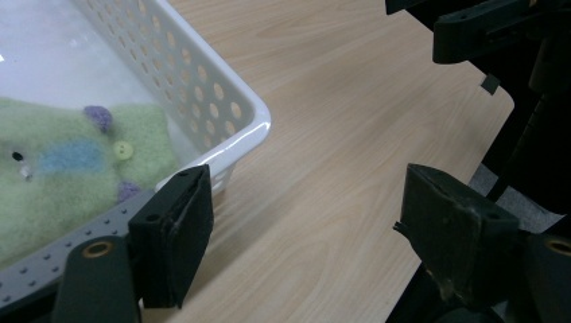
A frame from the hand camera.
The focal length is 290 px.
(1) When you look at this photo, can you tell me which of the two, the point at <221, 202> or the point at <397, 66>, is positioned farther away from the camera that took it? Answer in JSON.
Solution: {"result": "point at <397, 66>"}
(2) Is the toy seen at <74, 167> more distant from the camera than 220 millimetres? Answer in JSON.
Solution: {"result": false}
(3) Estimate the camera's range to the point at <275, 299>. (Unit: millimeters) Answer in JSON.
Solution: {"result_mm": 179}
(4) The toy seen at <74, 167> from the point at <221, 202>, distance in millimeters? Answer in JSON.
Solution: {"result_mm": 89}
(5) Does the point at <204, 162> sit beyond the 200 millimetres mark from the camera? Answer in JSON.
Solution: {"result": false}
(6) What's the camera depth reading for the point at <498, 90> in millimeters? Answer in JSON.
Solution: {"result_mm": 395}
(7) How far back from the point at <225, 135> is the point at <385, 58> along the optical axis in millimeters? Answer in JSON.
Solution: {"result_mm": 181}
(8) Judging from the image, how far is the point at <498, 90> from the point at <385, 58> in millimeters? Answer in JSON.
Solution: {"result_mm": 176}
